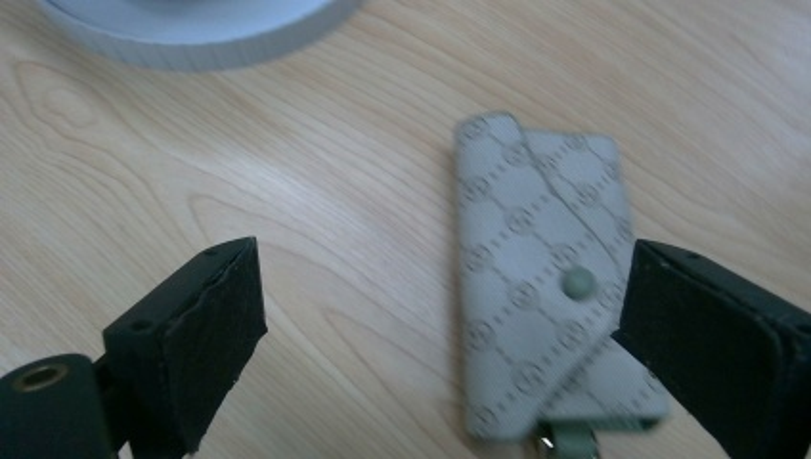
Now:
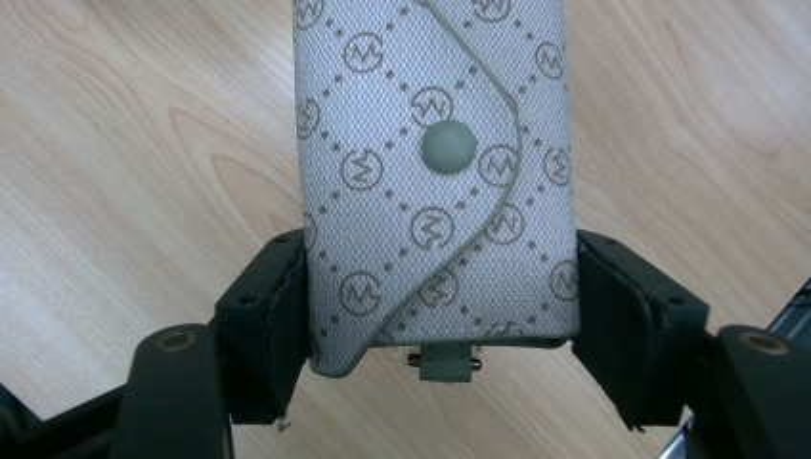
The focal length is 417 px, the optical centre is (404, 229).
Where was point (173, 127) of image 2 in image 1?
[192, 215]
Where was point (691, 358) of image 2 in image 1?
on the gripper
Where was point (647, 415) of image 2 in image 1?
on the gripper
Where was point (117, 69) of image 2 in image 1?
[127, 160]
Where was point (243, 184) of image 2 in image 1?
[284, 273]
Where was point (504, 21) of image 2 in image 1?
moved
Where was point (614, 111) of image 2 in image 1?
[710, 128]
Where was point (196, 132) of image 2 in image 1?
[220, 218]
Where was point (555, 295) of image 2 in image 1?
moved
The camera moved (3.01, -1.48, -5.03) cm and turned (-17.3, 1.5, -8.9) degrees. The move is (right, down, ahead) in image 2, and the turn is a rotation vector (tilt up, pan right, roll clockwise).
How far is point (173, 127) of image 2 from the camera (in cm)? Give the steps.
Match in image 1: (192, 215)
Lens distortion: small
With the camera's turn undone = (192, 215) rotated by (17.3, -1.5, 8.9) degrees = (178, 45)
Disparity in y = 45 - 127 = -82 px
Pixels from centre = 45 - 229 = -184 px
Depth = (focal length * move down - pixels from centre * move ahead) / disparity = (417 * (-1.48) - (-184) * (-5.03)) / (-82) = (-617.16 - 925.52) / (-82) = -1542.68 / (-82) = 18.8 cm
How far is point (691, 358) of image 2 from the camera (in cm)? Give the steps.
Match in image 1: it moves with the camera, so can't triangulate
Estimated depth ≈ 6.7 cm
